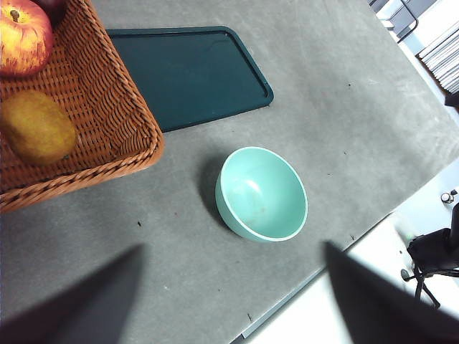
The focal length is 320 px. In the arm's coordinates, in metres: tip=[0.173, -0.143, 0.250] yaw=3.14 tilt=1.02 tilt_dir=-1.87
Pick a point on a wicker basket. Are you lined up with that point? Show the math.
Wicker basket: pixel (107, 114)
Going straight down, the gripper lands at: (126, 335)
Gap right in the image ≈ -0.066 m
Gap up in the image ≈ 0.211 m
Image right, in the arm's axes = (cos(yaw), sin(yaw)) = (cos(3.14), sin(3.14)) = (-1.000, 0.002)
Image up, in the arm's axes = (-sin(yaw), cos(yaw)) = (-0.002, -1.000)
Move = gap right * image right + gap up * image up = -0.066 * (-1.000, 0.002) + 0.211 * (-0.002, -1.000) = (0.066, -0.211) m
Target = tip + move = (0.173, -0.143) + (0.066, -0.211) = (0.239, -0.354) m
Distance to move = sqrt(0.066^2 + (-0.211)^2) = 0.221 m
Lined up (within 0.02 m)? 0.221 >= 0.02, so no
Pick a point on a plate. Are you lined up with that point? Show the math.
Plate: pixel (189, 72)
Going straight down, the gripper lands at: (126, 335)
Gap right in the image ≈ 0.024 m
Gap up in the image ≈ 0.348 m
Image right, in the arm's axes = (cos(yaw), sin(yaw)) = (cos(3.14), sin(3.14)) = (-1.000, 0.002)
Image up, in the arm's axes = (-sin(yaw), cos(yaw)) = (-0.002, -1.000)
Move = gap right * image right + gap up * image up = 0.024 * (-1.000, 0.002) + 0.348 * (-0.002, -1.000) = (-0.025, -0.348) m
Target = tip + move = (0.173, -0.143) + (-0.025, -0.348) = (0.148, -0.491) m
Distance to move = sqrt((-0.025)^2 + (-0.348)^2) = 0.349 m
Lined up (within 0.02 m)? 0.349 >= 0.02, so no
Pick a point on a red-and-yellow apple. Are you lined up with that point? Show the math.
Red-and-yellow apple: pixel (24, 36)
Going straight down, the gripper lands at: (126, 335)
Gap right in the image ≈ -0.149 m
Gap up in the image ≈ 0.228 m
Image right, in the arm's axes = (cos(yaw), sin(yaw)) = (cos(3.14), sin(3.14)) = (-1.000, 0.002)
Image up, in the arm's axes = (-sin(yaw), cos(yaw)) = (-0.002, -1.000)
Move = gap right * image right + gap up * image up = -0.149 * (-1.000, 0.002) + 0.228 * (-0.002, -1.000) = (0.149, -0.228) m
Target = tip + move = (0.173, -0.143) + (0.149, -0.228) = (0.322, -0.371) m
Distance to move = sqrt(0.149^2 + (-0.228)^2) = 0.272 m
Lined up (within 0.02 m)? 0.272 >= 0.02, so no
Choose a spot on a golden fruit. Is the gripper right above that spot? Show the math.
Golden fruit: pixel (36, 130)
Going straight down, the gripper lands at: (126, 335)
Gap right in the image ≈ -0.115 m
Gap up in the image ≈ 0.147 m
Image right, in the arm's axes = (cos(yaw), sin(yaw)) = (cos(3.14), sin(3.14)) = (-1.000, 0.002)
Image up, in the arm's axes = (-sin(yaw), cos(yaw)) = (-0.002, -1.000)
Move = gap right * image right + gap up * image up = -0.115 * (-1.000, 0.002) + 0.147 * (-0.002, -1.000) = (0.115, -0.147) m
Target = tip + move = (0.173, -0.143) + (0.115, -0.147) = (0.288, -0.290) m
Distance to move = sqrt(0.115^2 + (-0.147)^2) = 0.187 m
Lined up (within 0.02 m)? 0.187 >= 0.02, so no
